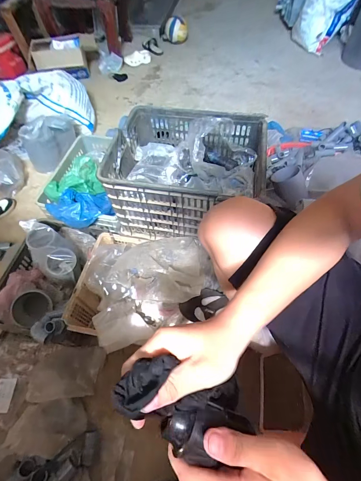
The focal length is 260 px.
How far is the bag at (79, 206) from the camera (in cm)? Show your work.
Edge pixels: (45, 208), (112, 208)
Real span ~ 25.6 cm
Apparent span = 112 - 45 = 67 px
Distance from the camera = focal length * real span / apparent span = 260 * 25.6 / 67 = 99.3 cm
